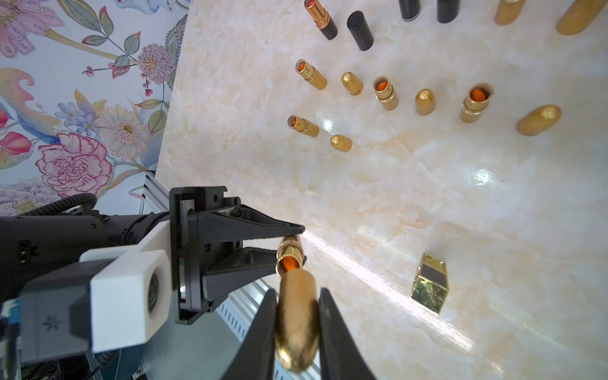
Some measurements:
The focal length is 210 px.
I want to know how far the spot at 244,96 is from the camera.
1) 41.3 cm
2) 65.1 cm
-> 1
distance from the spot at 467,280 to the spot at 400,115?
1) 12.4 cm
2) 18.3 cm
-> 2
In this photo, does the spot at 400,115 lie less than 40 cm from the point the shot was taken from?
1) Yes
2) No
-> 1
